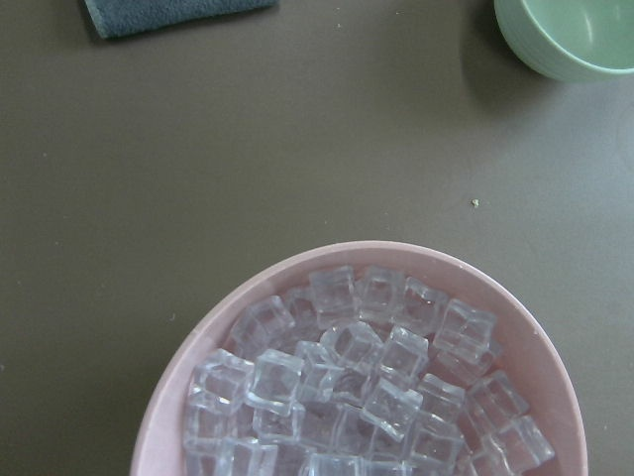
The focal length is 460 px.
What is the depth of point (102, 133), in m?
0.282
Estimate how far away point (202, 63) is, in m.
0.300
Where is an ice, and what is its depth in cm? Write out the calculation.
Location: (278, 369)
Endpoints: (267, 408), (283, 352)
Span in pixels = √((283 - 267)² + (408 - 352)²) = 58 px
Physical span ≈ 2.8 cm
Depth = focal length · physical span / span in pixels = 460 · 2.8 / 58 = 22.2 cm
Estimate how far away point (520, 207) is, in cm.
33.4
